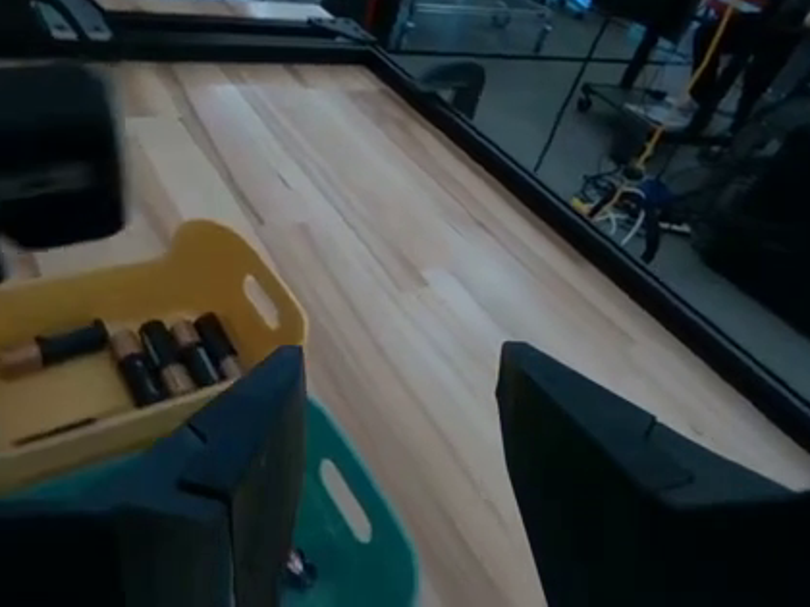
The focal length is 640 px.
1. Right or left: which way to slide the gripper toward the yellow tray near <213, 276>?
left
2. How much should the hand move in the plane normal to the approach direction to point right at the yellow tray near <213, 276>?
7.2 cm to the left, 6.5 cm down
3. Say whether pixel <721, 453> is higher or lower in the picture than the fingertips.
lower
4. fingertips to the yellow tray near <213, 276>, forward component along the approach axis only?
about 20.8 cm
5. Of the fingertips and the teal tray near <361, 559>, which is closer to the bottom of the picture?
the teal tray near <361, 559>
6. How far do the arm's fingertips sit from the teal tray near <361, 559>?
about 14.9 cm
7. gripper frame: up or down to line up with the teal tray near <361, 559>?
down
